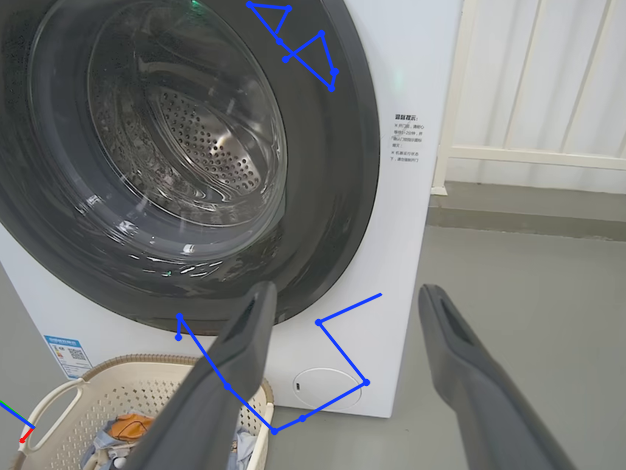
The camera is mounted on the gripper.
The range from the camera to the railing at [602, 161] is 113 centimetres.
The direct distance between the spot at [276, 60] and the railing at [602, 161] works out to 127 centimetres.
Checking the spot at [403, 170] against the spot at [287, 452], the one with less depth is the spot at [403, 170].
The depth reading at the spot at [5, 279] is 96 centimetres.
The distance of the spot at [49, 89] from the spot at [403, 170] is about 40 centimetres.
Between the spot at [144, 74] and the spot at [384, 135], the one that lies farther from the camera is the spot at [144, 74].
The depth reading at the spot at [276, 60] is 31 centimetres.
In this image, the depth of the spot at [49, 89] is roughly 41 centimetres.
